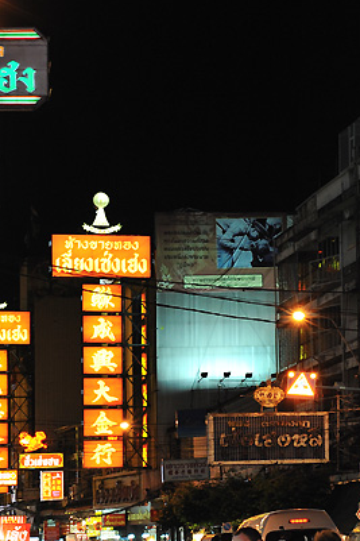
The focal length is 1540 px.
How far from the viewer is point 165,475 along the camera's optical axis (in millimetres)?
59431

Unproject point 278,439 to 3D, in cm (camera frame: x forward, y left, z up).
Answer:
(5844, -372, -638)

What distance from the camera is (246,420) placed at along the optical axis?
58742 mm

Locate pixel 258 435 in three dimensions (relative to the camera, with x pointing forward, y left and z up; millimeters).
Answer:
(58418, -2958, -6230)

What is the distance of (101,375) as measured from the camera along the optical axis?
220 feet

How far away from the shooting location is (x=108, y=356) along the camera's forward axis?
68.2 meters

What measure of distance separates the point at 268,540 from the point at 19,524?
32.1 metres

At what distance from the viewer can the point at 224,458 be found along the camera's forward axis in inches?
2305

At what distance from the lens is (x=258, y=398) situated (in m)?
57.9

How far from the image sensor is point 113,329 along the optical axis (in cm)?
6942

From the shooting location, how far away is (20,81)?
3495 cm

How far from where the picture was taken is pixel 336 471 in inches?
3099

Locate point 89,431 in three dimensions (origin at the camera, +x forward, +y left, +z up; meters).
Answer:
(62.79, 3.69, -6.55)
